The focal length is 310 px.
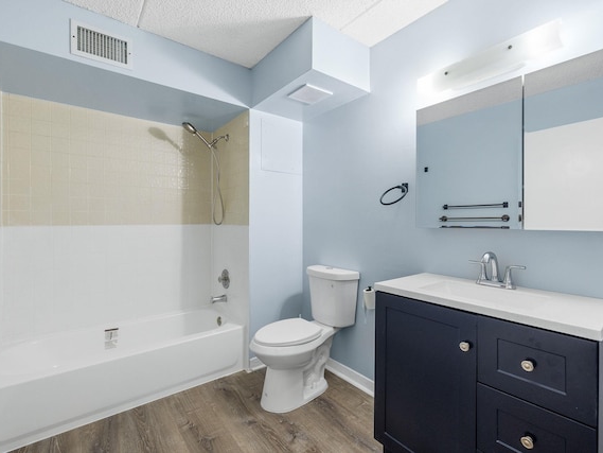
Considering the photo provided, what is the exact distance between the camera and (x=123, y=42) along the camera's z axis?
6.03 ft

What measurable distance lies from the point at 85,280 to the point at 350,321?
2.02 meters

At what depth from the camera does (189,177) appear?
9.38 feet

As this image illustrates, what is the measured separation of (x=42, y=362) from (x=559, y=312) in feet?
9.75

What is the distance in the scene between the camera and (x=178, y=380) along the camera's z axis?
82.3 inches

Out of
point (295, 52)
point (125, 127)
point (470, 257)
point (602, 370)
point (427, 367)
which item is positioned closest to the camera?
point (602, 370)

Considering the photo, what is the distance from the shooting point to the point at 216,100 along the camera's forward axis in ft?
7.28

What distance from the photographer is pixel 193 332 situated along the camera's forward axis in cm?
277

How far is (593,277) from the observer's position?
3.87ft

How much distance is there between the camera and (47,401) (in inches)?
66.0

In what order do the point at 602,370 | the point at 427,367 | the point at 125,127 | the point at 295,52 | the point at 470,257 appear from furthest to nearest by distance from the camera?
1. the point at 125,127
2. the point at 295,52
3. the point at 470,257
4. the point at 427,367
5. the point at 602,370

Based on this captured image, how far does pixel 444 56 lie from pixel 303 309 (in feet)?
6.79

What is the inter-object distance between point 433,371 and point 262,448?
973 mm

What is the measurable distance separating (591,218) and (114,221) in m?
2.93

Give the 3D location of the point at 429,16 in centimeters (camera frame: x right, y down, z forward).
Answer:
(73, -119, 174)

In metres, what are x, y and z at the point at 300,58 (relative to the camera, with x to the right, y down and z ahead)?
(-0.01, -1.02, 1.88)

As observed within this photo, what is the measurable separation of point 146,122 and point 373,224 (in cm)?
208

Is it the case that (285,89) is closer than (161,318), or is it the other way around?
(285,89)

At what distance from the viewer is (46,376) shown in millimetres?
1678

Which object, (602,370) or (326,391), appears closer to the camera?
(602,370)

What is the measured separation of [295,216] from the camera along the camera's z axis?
265cm

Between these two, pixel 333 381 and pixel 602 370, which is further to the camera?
pixel 333 381

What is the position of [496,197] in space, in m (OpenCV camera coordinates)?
(0.92, -0.13, 1.43)
